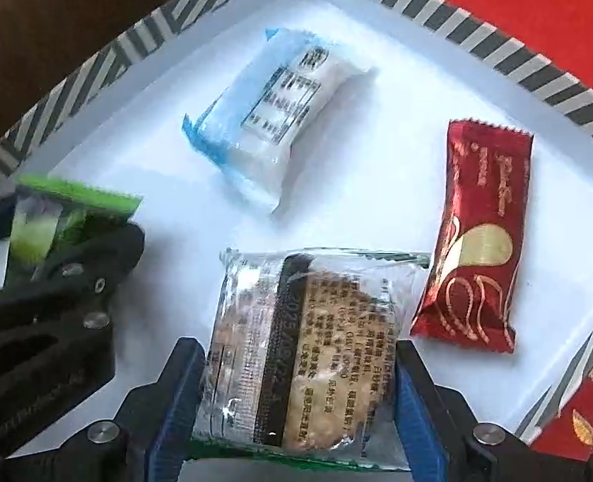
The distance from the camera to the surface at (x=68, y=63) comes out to 379 millimetres.
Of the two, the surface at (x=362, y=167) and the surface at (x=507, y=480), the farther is the surface at (x=362, y=167).
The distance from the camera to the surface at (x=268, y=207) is 158 millimetres.
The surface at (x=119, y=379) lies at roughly 148 millimetres from the camera.
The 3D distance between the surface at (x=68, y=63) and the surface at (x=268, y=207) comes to 359 millimetres.
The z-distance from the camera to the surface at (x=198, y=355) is 109 millimetres.
